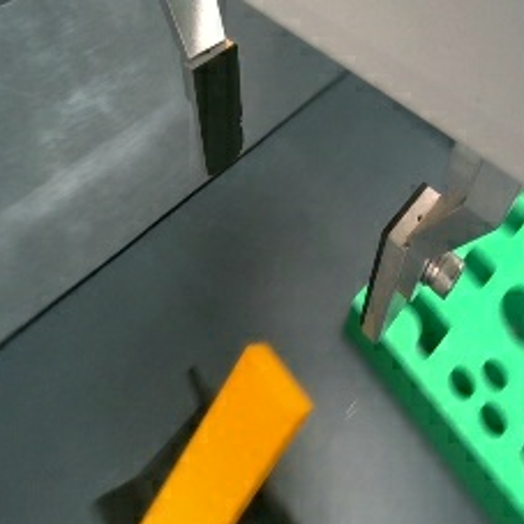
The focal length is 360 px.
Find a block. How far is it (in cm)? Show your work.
Position in the image: (259, 409)
Endpoints: (184, 451), (253, 494)
Apparent size = sqrt((253 - 184)^2 + (494 - 451)^2) = 81 px
Real size ≈ 5.5 cm
Distance from the camera = focal length * real size / apparent size = 360 * 5.5 / 81 = 24.4 cm
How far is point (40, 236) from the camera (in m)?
0.364
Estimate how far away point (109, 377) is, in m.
0.353
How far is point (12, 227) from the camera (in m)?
0.353
